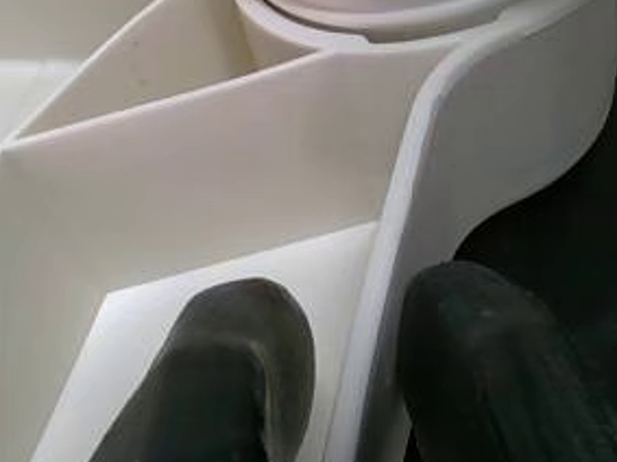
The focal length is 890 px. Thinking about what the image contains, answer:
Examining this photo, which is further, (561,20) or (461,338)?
(561,20)

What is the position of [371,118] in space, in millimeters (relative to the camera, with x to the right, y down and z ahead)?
(9, -15, 121)

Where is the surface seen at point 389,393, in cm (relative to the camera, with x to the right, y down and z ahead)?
(0.9, 1.7, 9.3)

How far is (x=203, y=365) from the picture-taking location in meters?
0.077

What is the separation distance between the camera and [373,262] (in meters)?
0.100

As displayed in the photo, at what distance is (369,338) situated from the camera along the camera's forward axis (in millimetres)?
91

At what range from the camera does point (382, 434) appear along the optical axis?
9.2 centimetres

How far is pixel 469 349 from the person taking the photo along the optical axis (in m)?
0.077

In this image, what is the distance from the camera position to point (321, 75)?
120mm

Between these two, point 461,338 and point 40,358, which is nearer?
point 461,338

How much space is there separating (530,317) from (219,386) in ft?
0.096

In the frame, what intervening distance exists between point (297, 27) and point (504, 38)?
0.032 m

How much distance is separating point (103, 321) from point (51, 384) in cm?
1.3

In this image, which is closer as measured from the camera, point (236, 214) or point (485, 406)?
point (485, 406)

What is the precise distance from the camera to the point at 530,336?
78 mm

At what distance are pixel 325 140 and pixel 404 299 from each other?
0.036 meters

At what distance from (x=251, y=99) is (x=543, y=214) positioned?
5.1cm

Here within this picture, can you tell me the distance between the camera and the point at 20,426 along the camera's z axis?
0.130 m

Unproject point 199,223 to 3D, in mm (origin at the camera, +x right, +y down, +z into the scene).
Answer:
(-16, -1, 136)

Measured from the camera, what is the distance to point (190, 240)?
0.138 meters

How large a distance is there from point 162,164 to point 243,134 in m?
0.013
